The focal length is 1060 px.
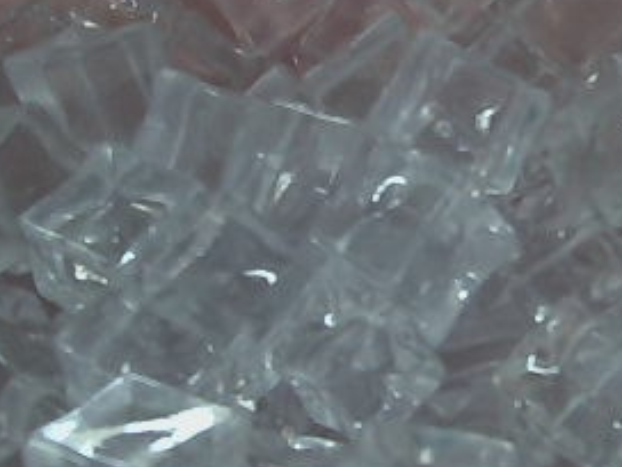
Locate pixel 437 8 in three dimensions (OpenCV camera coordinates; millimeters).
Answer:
(26, -47, 220)

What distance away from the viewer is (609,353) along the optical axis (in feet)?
0.542

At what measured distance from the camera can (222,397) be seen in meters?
0.165

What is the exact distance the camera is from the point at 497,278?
0.182 m

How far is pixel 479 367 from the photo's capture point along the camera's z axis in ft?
0.563

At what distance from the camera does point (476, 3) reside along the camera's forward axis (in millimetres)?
218

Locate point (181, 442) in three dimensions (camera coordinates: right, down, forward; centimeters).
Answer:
(-1.7, 2.8, 14.1)

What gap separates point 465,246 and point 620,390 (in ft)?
0.118

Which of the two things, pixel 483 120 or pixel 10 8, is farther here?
pixel 10 8

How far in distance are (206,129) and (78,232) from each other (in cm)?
2.9

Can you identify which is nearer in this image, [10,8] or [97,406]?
[97,406]

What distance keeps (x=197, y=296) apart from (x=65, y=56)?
0.056 m

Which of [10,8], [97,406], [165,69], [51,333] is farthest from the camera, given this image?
[10,8]

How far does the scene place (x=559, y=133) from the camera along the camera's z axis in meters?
0.189

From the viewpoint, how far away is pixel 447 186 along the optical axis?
0.184 metres

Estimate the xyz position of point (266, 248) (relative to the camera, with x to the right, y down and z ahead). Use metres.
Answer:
(-0.008, 0.003, 0.184)

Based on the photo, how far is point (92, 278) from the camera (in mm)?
179

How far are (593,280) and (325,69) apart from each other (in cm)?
7.0

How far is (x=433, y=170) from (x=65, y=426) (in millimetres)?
78

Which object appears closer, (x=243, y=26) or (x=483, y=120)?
(x=483, y=120)

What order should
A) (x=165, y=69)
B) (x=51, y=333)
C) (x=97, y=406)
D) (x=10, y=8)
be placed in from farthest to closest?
1. (x=10, y=8)
2. (x=165, y=69)
3. (x=51, y=333)
4. (x=97, y=406)

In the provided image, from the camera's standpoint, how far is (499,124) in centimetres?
18.7
